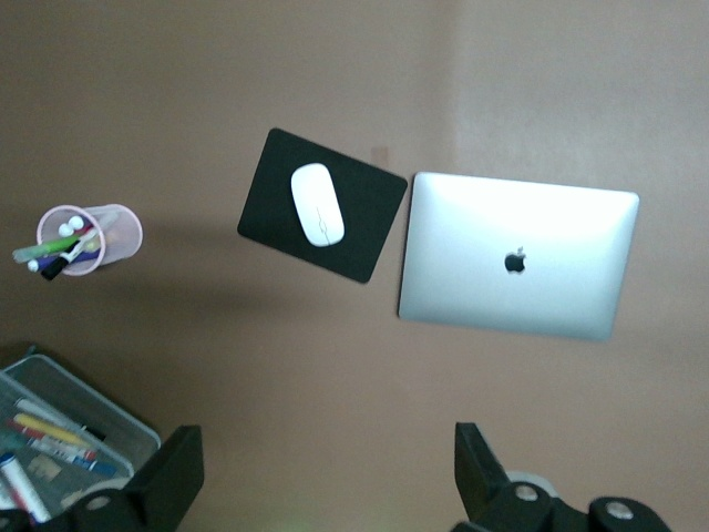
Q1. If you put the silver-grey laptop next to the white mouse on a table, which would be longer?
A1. The silver-grey laptop

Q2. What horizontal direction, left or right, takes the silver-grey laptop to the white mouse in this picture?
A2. Left

